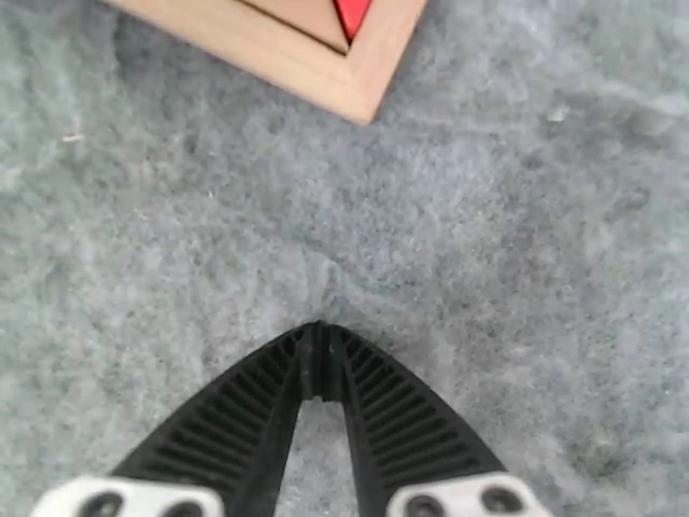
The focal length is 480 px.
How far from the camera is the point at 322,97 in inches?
3.81

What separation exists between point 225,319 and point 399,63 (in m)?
0.071

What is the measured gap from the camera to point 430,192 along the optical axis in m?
0.114

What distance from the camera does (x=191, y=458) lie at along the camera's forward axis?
0.273 ft

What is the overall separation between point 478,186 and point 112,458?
0.111 m

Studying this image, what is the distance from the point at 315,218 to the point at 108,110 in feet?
0.161

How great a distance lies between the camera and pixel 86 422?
0.386 feet

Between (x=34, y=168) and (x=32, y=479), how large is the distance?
7.6 cm

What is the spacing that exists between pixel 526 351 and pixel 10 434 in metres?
0.129

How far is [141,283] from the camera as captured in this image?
0.112m

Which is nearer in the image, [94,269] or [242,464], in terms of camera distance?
[242,464]

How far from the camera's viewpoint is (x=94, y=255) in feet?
0.358

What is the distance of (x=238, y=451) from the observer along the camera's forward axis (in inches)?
3.37

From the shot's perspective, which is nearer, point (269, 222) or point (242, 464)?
point (242, 464)

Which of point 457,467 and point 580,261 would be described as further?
point 580,261

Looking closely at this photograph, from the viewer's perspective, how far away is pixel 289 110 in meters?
0.107

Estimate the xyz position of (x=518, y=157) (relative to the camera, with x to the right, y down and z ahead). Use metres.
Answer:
(0.038, -0.024, 0.114)

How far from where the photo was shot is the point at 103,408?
0.117 metres

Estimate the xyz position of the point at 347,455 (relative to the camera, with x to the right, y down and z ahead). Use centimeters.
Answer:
(-0.3, 5.1, 12.7)

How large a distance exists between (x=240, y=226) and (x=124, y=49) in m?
0.043

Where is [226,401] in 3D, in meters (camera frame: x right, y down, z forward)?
(-0.025, 0.028, 0.094)
